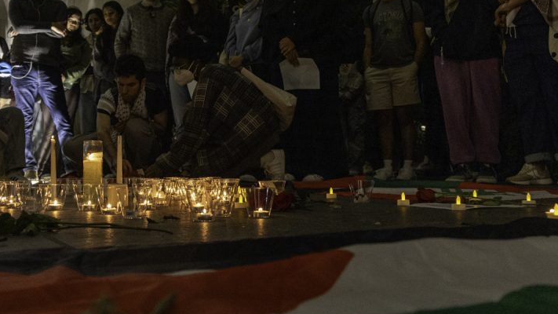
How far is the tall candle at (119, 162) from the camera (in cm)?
330.0
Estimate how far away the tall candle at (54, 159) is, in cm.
378.7
